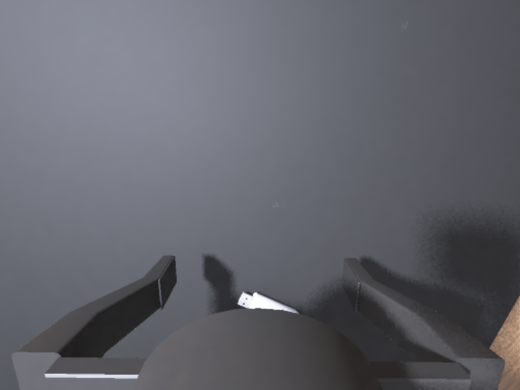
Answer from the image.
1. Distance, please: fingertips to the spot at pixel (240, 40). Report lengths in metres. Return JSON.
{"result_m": 0.112}
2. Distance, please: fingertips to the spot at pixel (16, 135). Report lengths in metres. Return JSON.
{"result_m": 0.144}
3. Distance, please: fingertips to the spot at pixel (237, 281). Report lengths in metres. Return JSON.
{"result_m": 0.038}
